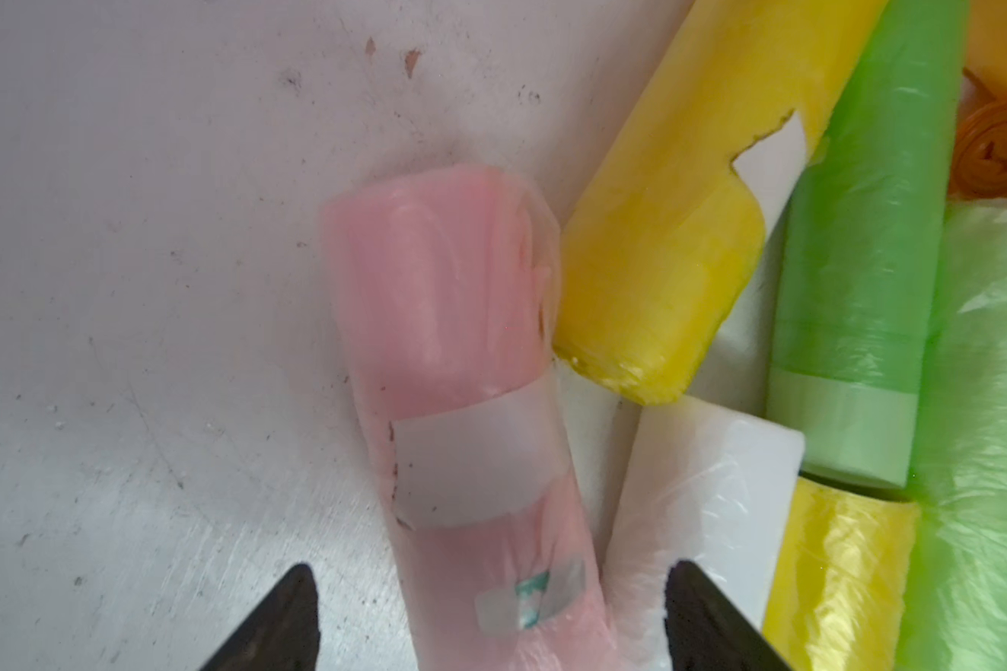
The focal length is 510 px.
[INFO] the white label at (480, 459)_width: 24 mm
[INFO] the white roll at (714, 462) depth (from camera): 139 mm
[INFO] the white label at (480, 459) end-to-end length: 40 mm
